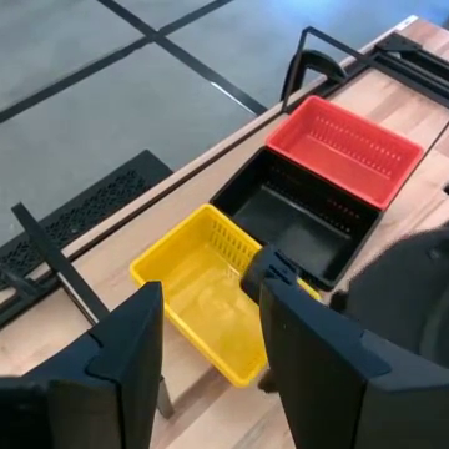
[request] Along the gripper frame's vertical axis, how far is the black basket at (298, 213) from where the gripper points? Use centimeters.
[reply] down 10.1 centimeters
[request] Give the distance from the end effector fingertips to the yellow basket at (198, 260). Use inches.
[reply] 14.5 inches
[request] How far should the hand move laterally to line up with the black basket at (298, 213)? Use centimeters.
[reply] right 14.6 centimeters
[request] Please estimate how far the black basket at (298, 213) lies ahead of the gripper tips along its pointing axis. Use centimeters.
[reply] 38.7 centimeters
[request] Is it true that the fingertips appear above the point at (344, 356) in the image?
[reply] yes
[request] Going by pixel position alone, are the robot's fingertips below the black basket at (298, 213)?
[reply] yes
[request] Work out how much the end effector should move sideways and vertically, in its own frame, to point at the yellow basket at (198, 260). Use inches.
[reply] right 0.7 inches; down 5.6 inches
